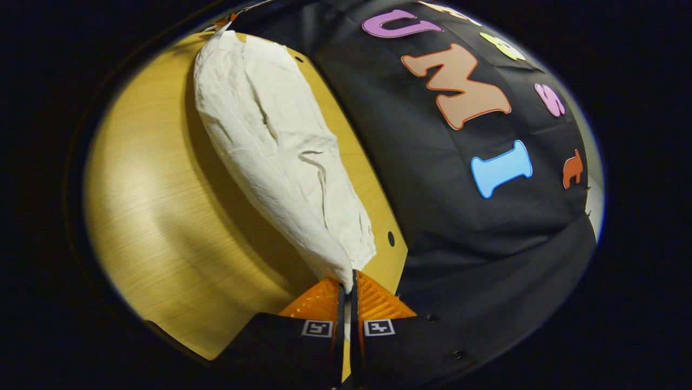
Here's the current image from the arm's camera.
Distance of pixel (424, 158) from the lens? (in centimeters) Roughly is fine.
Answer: 55cm
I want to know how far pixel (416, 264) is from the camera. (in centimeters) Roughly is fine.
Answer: 70cm
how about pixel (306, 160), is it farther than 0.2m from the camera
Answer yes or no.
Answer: Yes
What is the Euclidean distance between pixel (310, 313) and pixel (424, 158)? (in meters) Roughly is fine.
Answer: 0.61m
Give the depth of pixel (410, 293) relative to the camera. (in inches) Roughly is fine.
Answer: 24in
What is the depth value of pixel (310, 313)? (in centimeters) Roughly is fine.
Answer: 7cm
